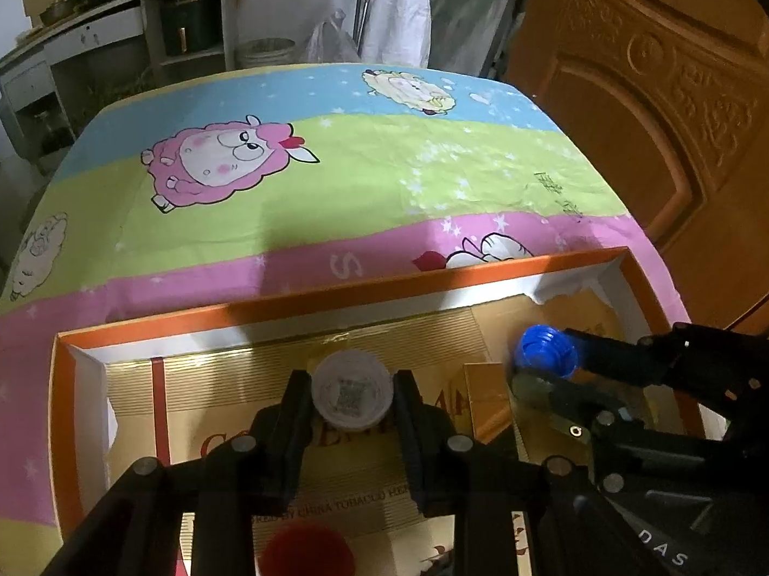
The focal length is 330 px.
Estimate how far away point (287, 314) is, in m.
0.123
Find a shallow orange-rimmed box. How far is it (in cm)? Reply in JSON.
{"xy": [613, 273], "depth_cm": 16.2}
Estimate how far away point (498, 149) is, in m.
0.246
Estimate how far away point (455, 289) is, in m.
0.138
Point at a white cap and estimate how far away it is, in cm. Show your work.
Location: (351, 386)
Edges: (352, 349), (352, 431)
Size in pixels = 431 - 349 = 82 px
Actual size ≈ 3.0 cm
Depth = focal length * actual size / size in pixels = 330 * 3.0 / 82 = 12.1 cm
